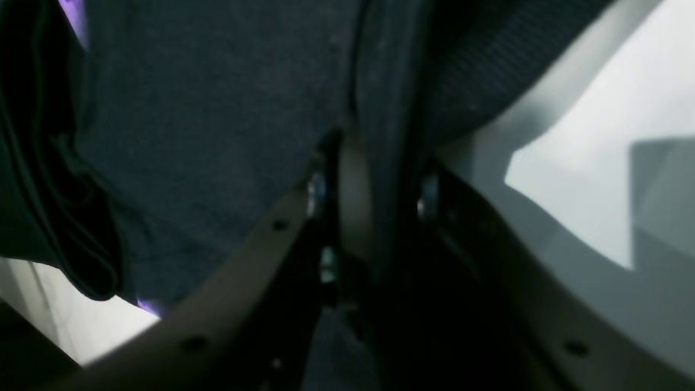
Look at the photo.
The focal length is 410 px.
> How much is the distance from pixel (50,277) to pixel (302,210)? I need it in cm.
42.9 cm
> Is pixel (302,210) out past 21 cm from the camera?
no
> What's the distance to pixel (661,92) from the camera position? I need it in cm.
8.2 cm
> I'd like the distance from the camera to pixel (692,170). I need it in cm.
8.1 cm
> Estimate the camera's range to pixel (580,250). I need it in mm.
100 mm
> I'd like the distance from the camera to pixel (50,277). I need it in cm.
41.6 cm
